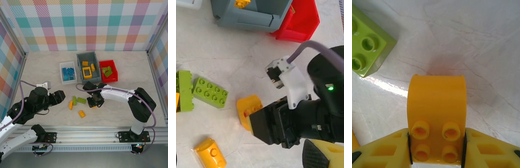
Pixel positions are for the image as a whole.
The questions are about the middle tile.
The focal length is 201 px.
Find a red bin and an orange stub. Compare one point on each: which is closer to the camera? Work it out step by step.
Red bin: at (304, 18), depth ≈ 53.7 cm
Orange stub: at (210, 156), depth ≈ 31.2 cm
Compare the depths: 31.2 < 53.7
Closer to the camera: orange stub
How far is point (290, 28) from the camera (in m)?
0.561
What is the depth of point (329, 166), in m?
0.067
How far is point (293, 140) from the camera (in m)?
0.289
